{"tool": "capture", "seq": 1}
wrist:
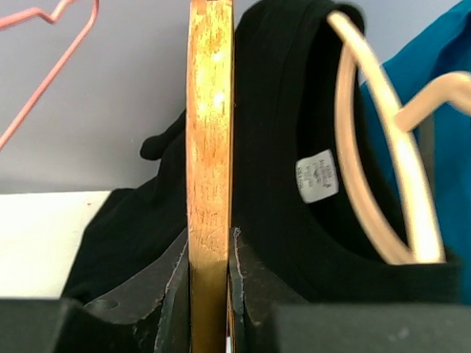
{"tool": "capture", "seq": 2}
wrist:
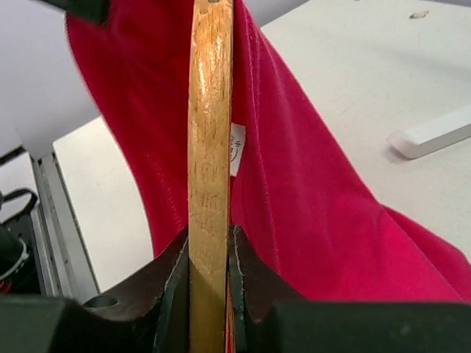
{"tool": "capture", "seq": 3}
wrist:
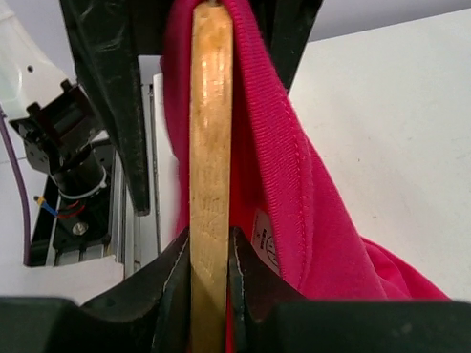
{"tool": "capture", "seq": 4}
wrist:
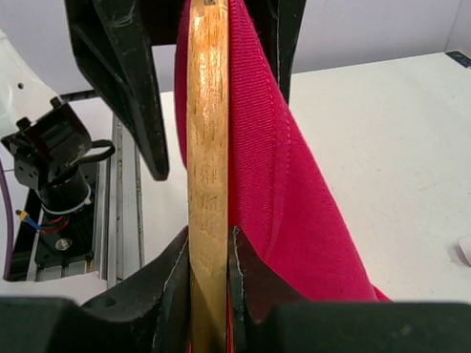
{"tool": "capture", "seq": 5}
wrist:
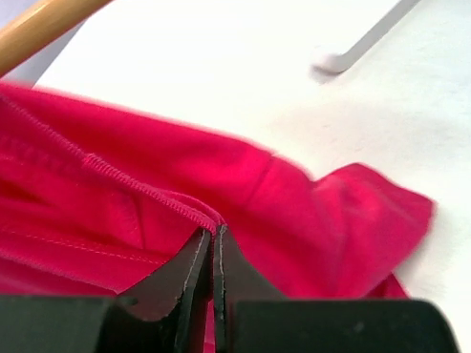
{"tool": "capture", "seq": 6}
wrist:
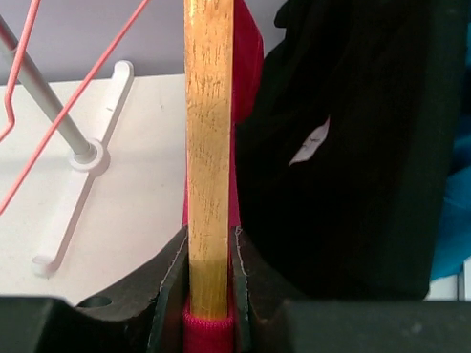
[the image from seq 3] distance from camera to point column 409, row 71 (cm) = 62.3
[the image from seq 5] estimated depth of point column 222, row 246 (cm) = 11.7
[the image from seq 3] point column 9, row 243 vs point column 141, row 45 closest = point column 141, row 45
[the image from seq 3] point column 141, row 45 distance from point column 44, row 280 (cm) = 35.1
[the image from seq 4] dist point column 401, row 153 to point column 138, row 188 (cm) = 40.0
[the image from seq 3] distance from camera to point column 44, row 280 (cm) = 41.7
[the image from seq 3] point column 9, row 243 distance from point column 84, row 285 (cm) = 14.1
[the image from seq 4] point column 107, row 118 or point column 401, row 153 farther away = point column 107, row 118
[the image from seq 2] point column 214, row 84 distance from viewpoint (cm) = 9.7
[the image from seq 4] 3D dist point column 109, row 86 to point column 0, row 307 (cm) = 16.1
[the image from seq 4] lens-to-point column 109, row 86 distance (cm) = 18.0
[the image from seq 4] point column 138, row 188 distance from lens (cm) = 54.9
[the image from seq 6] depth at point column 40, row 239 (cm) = 54.5
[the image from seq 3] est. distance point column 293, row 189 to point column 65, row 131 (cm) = 35.5
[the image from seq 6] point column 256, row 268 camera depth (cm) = 9.8
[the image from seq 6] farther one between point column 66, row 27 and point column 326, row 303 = point column 66, row 27
